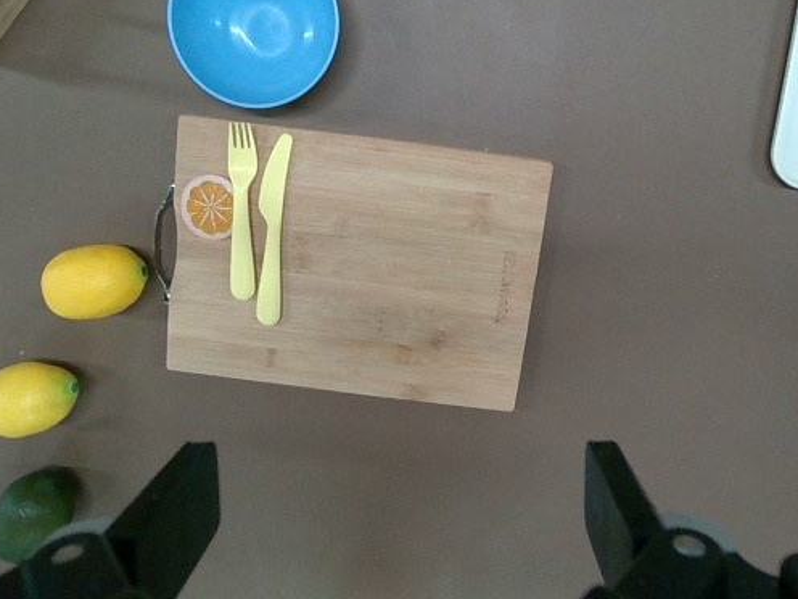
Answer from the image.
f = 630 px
How far do I shift left or right to line up with the orange seen at (206,200)? Tell me briefly. 20.0 cm left, more or less.
From the tips of the fingers, how far is it to the bamboo cutting board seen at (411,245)? Tell me briefly. 40.3 cm in a straight line.
Depth to the orange seen at (206,200), please. Tell me briefly. 55.2 cm from the camera.
